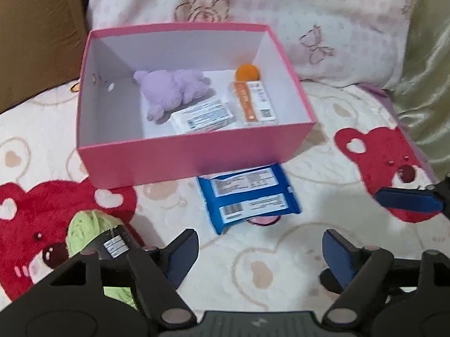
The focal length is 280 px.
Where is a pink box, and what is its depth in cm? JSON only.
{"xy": [193, 158], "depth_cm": 33.7}
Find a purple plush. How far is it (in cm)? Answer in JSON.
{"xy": [174, 90], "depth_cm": 40.1}
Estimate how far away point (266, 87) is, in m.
0.469
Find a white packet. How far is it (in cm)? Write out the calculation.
Pixel: (203, 118)
Endpoints: (175, 130), (228, 107)
Apparent span = sqrt((228 - 175)^2 + (130 - 107)^2) = 58 px
Physical span ≈ 8.8 cm
Depth = focal length * physical span / apparent span = 280 * 8.8 / 58 = 42.5 cm
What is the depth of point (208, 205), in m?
0.352
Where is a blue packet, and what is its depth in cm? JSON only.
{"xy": [250, 200], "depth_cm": 36.6}
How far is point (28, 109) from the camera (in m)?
0.344
